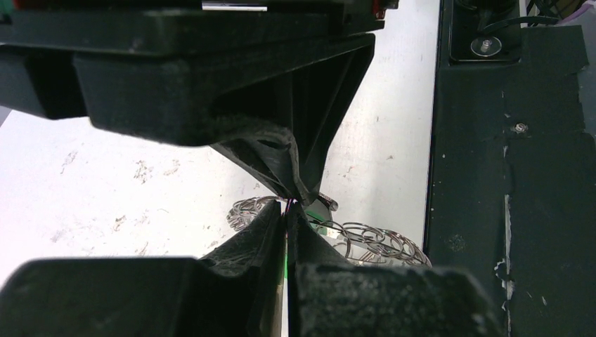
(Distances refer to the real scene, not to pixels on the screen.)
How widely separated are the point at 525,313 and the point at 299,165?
0.24 meters

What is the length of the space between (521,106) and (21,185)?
0.67 metres

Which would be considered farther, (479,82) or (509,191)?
(479,82)

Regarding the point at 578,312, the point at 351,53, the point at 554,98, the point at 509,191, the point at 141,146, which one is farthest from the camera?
the point at 141,146

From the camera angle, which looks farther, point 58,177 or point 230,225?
point 58,177

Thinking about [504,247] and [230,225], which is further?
[230,225]

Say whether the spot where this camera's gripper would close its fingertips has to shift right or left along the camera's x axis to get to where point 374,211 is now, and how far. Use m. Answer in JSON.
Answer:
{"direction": "right", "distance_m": 0.083}

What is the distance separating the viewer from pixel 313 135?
0.376 feet

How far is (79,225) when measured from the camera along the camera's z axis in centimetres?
39.0

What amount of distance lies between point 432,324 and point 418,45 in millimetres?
404

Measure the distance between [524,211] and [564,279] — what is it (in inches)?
2.28

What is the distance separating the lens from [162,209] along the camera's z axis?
0.37 m

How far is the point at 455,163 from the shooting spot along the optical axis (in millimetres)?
298

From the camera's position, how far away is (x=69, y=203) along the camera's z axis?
0.41 meters

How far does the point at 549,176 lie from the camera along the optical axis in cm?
27.1

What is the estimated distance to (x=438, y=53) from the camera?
359 millimetres

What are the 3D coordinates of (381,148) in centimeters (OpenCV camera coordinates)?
(9.2, -2.5, 32.6)

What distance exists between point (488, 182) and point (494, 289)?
0.10m

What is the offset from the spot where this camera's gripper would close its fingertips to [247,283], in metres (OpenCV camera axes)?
(-0.004, 0.003, -0.095)

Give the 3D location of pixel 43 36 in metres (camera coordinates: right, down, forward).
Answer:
(-0.037, -0.020, 0.044)

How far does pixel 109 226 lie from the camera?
37.7 cm

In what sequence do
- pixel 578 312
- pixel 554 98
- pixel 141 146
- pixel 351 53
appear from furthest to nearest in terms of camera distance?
pixel 141 146
pixel 554 98
pixel 578 312
pixel 351 53

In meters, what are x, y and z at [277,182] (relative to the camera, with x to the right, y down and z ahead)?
(-0.008, 0.004, 0.122)

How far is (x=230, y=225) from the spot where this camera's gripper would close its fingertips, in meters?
0.19

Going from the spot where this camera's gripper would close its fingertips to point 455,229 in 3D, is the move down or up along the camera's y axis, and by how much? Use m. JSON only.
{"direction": "down", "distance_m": 0.035}

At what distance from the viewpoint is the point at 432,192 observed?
0.960 ft

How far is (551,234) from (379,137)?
6.76 inches
